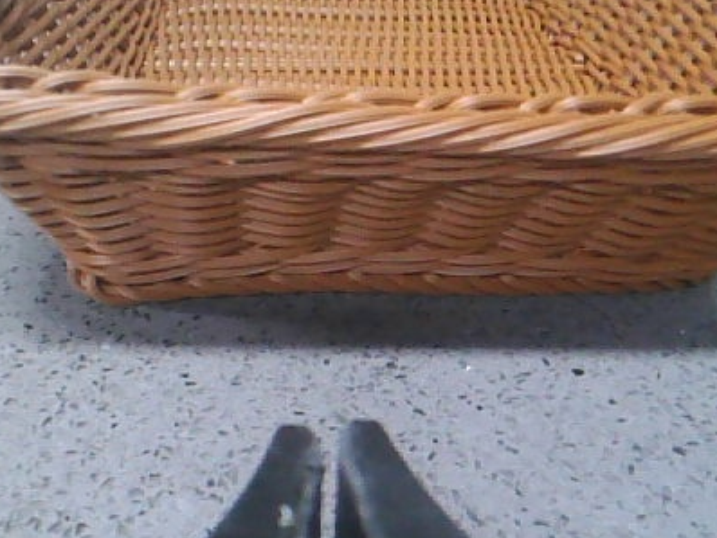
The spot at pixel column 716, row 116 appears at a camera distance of 18 cm.
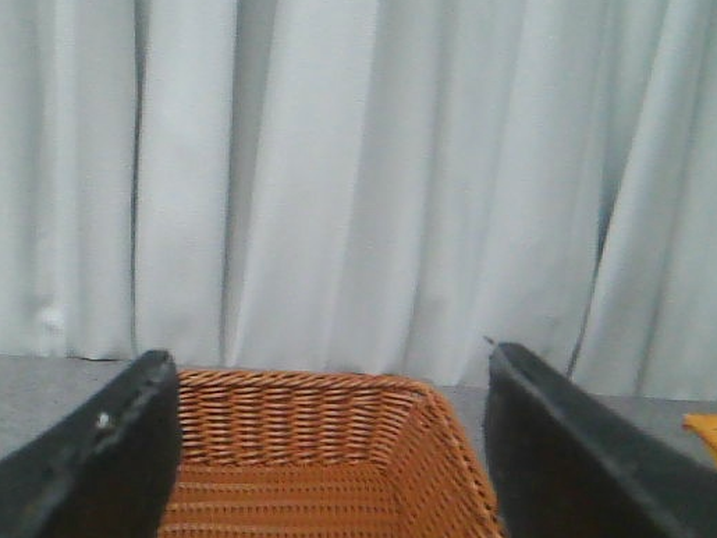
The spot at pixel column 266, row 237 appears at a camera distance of 63 cm.
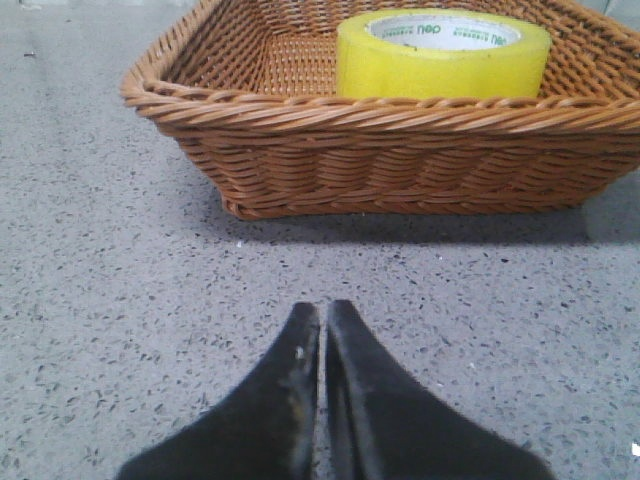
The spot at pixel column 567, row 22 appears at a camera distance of 30 cm.
